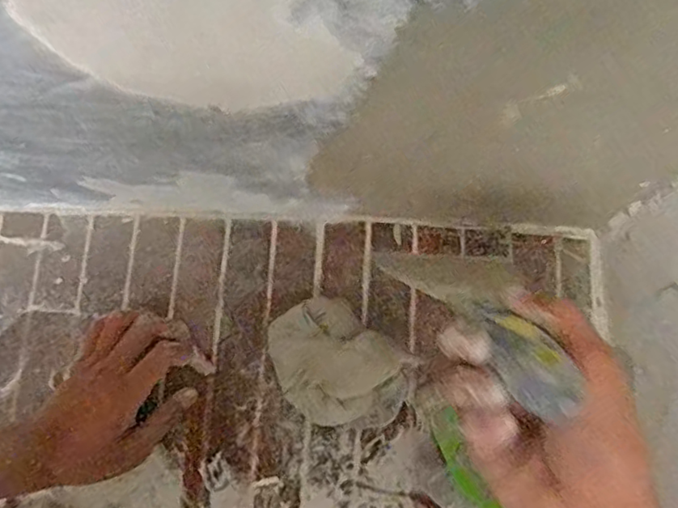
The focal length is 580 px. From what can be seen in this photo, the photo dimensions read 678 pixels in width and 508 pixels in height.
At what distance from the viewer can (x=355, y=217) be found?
495 mm

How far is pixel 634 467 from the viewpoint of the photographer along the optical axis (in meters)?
0.235

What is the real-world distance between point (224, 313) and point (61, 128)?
0.682 ft

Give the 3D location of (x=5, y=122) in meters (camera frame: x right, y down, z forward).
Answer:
(-0.186, -0.073, 0.323)

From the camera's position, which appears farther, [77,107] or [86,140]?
[86,140]

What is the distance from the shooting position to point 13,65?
0.863ft

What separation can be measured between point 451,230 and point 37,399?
365mm

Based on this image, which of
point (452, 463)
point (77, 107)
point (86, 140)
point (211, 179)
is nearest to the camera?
point (77, 107)

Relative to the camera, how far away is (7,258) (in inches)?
19.68

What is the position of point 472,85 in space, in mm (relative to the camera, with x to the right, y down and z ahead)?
(63, -80, 274)

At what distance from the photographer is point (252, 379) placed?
1.537 feet

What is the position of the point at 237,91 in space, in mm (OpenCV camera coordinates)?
(-50, -80, 285)

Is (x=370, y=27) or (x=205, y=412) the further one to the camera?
(x=205, y=412)

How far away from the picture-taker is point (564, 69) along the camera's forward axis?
0.258 meters

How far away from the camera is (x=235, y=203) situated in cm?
47.0

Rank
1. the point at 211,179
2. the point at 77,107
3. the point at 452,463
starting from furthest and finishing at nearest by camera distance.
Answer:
the point at 452,463, the point at 211,179, the point at 77,107

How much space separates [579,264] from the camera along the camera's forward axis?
489 millimetres

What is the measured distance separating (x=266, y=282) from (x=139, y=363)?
120 mm

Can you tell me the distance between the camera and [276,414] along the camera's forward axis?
0.463 meters

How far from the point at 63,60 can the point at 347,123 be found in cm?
14.0

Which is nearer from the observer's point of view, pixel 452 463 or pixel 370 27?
pixel 370 27

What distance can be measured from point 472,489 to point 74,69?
394mm

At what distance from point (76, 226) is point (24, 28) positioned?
0.967 feet
